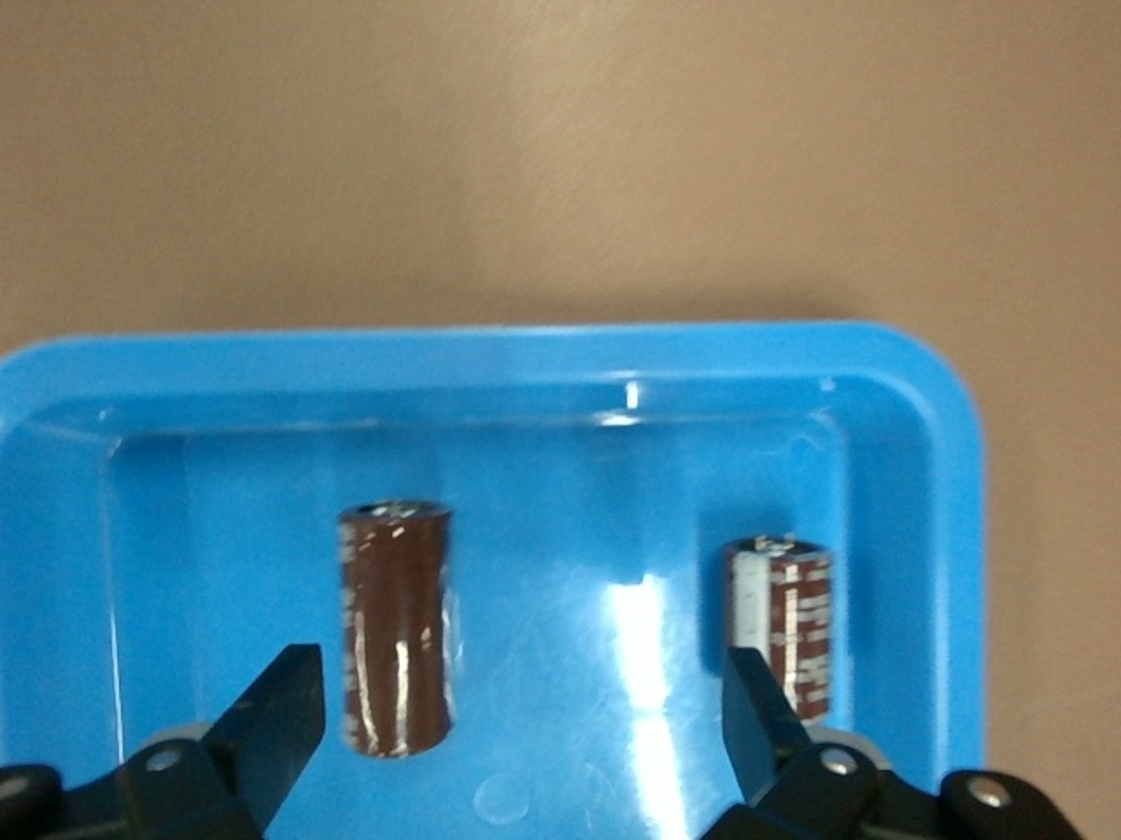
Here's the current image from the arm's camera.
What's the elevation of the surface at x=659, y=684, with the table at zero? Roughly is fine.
0 inches
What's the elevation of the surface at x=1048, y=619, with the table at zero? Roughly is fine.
0 inches
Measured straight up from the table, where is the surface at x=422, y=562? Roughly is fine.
1 inch
